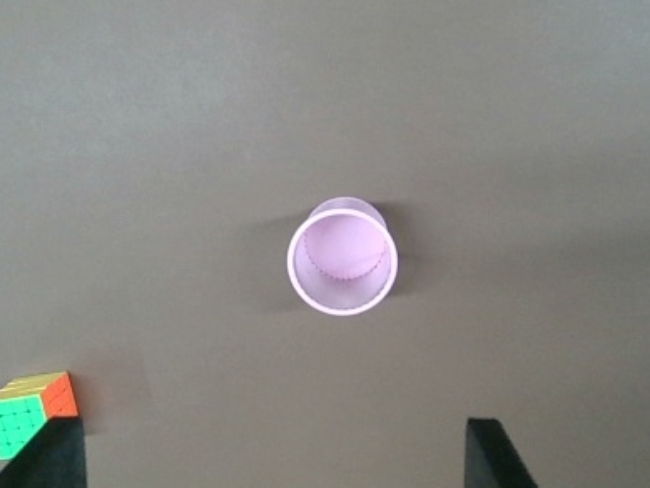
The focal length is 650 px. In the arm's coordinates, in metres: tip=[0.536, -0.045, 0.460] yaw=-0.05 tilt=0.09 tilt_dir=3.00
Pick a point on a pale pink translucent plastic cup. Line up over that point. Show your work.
Pale pink translucent plastic cup: pixel (341, 251)
Spot straight below the gripper: (350, 244)
Offset right in the image ≈ -0.008 m
Offset up in the image ≈ -0.006 m
Image right, in the arm's axes = (cos(yaw), sin(yaw)) = (cos(-0.05), sin(-0.05)) = (0.999, -0.050)
Image up, in the arm's axes = (-sin(yaw), cos(yaw)) = (0.050, 0.999)
Move = offset right × image right + offset up × image up = -0.008 × (0.999, -0.050) + (-0.006) × (0.050, 0.999) = (-0.008, -0.006) m
Target = tip + move = (0.536, -0.045) + (-0.008, -0.006) = (0.528, -0.051) m
Length of the move = √((-0.008)² + (-0.006)²) = 0.010 m
Lined up to begin with (within 0.02 m)? 0.010 < 0.02, so yes
